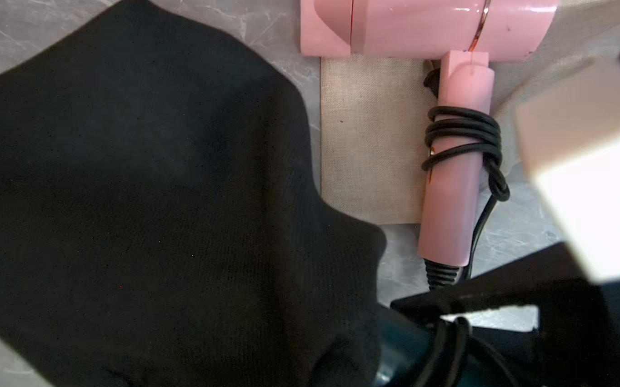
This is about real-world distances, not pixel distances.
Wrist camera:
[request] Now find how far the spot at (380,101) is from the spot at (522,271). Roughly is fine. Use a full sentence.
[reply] A straight line from the spot at (522,271) to the spot at (380,101) would be 0.16 meters long.
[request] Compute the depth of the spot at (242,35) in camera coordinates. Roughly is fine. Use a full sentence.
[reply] The z-distance from the camera to the spot at (242,35) is 0.25 meters.
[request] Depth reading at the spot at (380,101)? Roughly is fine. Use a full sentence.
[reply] From where the picture was taken, the spot at (380,101) is about 0.24 meters away.
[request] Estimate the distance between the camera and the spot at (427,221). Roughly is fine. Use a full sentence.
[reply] From the viewpoint of this photo, the spot at (427,221) is 0.21 meters away.
